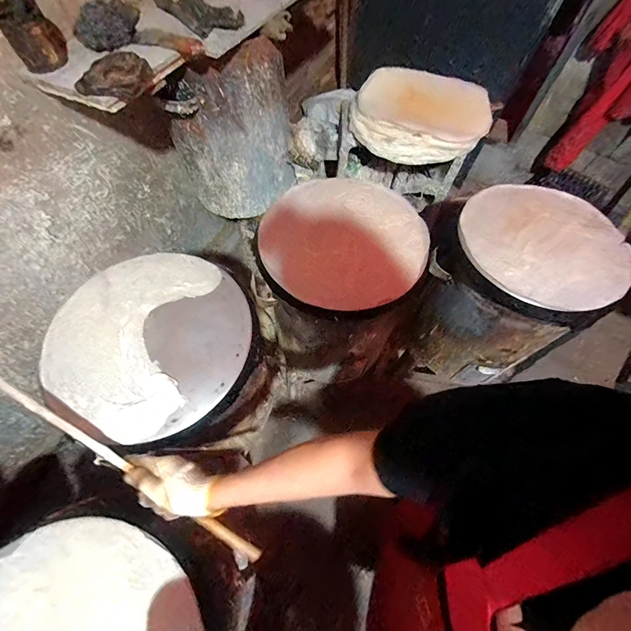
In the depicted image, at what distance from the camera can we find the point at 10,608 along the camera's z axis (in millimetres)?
438

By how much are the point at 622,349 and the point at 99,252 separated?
7.549 feet

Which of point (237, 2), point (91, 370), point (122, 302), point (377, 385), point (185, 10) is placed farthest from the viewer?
point (377, 385)

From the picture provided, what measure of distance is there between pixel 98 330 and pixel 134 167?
715mm

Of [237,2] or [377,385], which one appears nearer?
[237,2]

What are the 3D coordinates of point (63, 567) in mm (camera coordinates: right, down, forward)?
(-346, 346, 462)

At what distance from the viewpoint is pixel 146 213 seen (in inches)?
47.54

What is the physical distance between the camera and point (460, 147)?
3.001 ft

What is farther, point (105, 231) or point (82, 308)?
point (105, 231)

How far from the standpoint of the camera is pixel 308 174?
3.820ft

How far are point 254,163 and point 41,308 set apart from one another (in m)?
0.777

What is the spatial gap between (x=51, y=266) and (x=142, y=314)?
1.899 feet

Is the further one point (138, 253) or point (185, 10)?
point (138, 253)

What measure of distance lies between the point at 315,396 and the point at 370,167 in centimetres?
89.8

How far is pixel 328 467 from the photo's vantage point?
42.0 centimetres

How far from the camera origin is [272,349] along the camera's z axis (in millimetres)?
1520

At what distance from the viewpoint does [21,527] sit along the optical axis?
3.993 feet

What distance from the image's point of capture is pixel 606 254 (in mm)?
768

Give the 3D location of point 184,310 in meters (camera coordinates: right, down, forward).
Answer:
(-0.256, -0.010, 0.656)

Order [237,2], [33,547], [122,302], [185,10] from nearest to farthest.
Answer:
[33,547] → [122,302] → [185,10] → [237,2]

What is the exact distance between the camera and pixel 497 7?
1.191 meters

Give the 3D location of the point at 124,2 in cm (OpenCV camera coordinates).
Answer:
(-46.3, -75.7, 81.3)

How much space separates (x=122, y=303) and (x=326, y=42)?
1.895m
